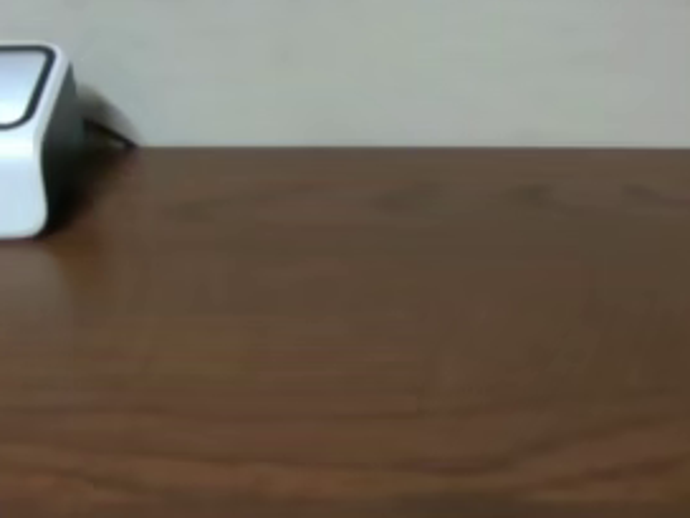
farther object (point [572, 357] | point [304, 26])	point [304, 26]
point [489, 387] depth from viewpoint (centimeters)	38
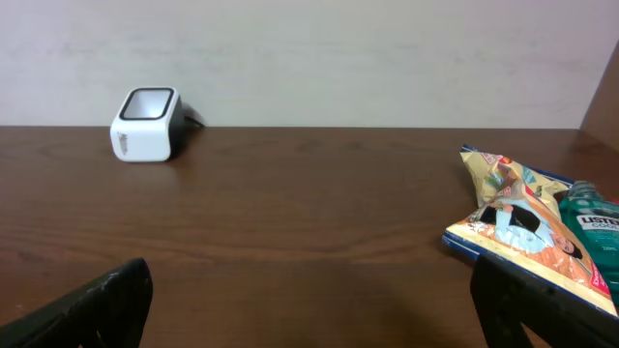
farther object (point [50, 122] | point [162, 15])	point [50, 122]
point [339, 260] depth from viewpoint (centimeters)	32
